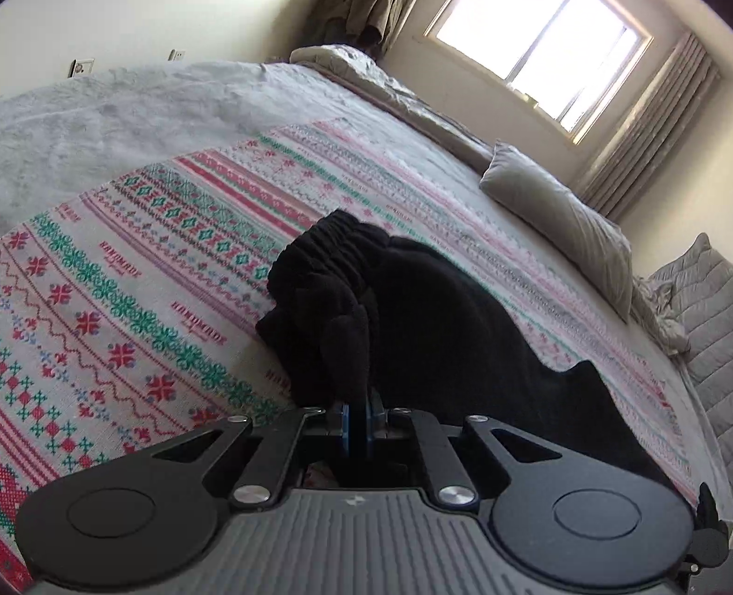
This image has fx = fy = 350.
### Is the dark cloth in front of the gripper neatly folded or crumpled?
Crumpled

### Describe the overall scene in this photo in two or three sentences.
A gripper with dark jaws reaches over a bed, close to a crumpled piece of black fabric. The fabric rests on a cover with red, green and white patterned bands, with plain grey bedding beyond it. In the background there are a pillow, a bright window and a curtain.

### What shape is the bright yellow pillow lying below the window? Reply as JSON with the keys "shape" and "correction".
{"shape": "rectangular", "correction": "The pillow below the window is grey, not bright yellow."}

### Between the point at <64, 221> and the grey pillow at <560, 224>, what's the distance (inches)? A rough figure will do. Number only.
40

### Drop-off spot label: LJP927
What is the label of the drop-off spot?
The drop-off spot is labelled LJP927.

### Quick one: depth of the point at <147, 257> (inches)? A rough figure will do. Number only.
8

